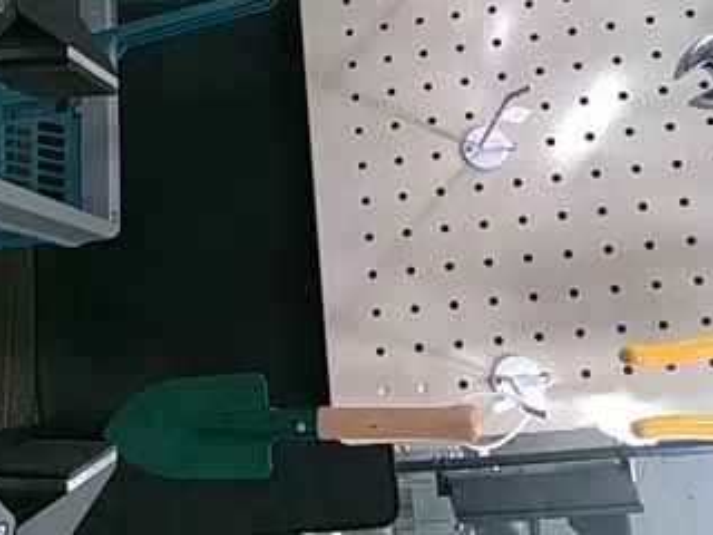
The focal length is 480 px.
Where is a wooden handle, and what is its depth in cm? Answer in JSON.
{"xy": [453, 422], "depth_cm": 25.9}
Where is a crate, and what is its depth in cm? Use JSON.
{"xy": [30, 150], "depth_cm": 31.1}
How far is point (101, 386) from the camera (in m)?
0.401
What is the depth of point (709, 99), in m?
0.270
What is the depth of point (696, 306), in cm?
33.7
